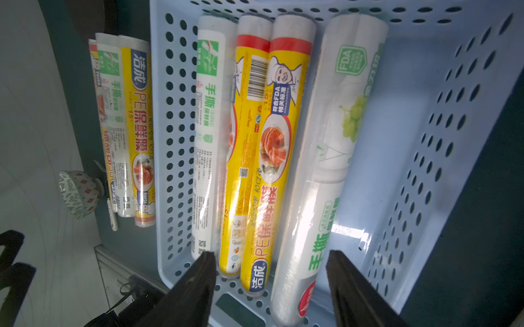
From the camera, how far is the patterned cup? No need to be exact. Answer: 42 cm
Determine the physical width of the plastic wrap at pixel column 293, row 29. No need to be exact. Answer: 4 cm
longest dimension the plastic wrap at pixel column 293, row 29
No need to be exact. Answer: 29 cm
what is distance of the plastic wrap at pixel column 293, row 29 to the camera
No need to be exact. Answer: 15 cm
